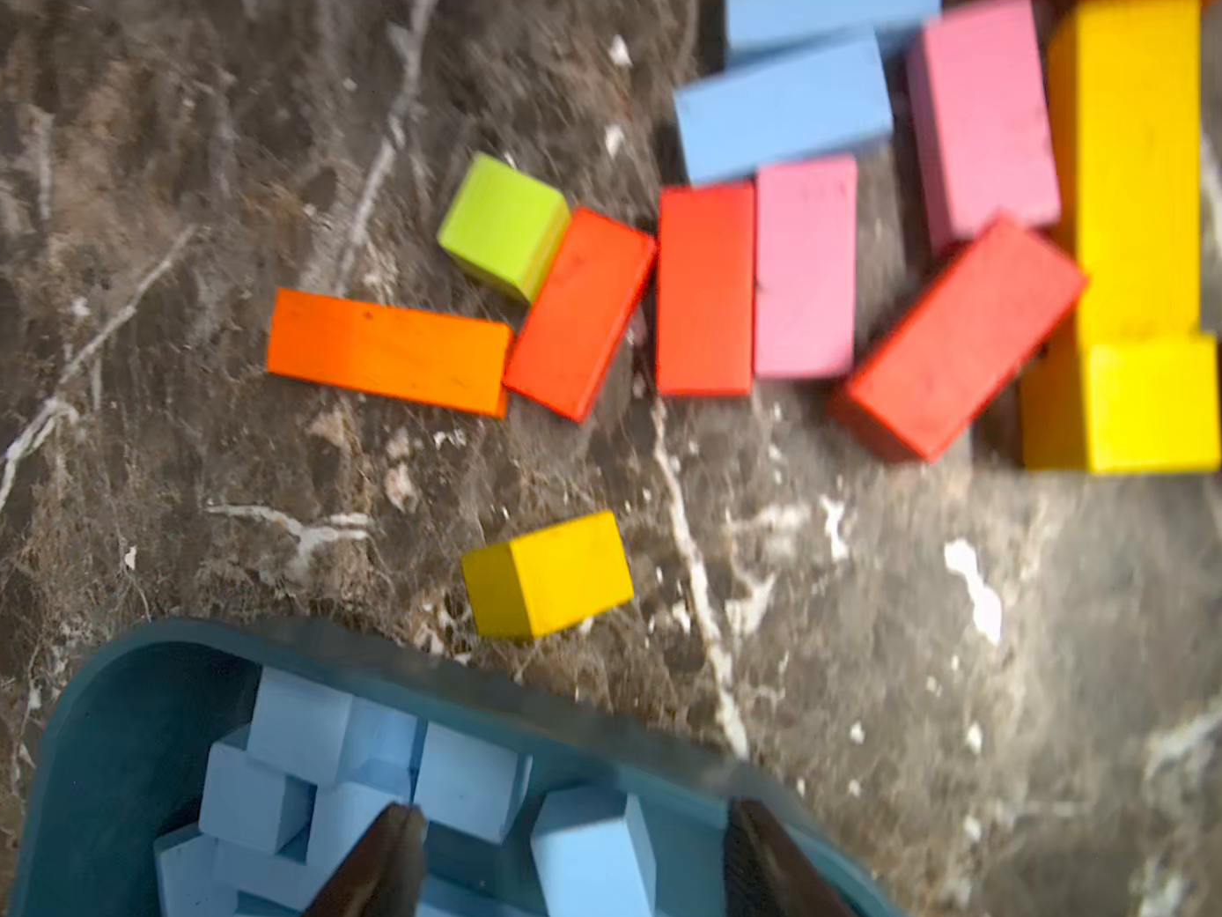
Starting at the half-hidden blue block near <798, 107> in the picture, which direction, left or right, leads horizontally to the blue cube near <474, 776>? left
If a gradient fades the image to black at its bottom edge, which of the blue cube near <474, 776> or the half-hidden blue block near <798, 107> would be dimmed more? the blue cube
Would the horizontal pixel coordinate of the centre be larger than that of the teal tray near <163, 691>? yes
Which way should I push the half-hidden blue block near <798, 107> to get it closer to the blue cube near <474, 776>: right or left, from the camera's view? left
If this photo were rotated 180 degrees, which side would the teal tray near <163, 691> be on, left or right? right
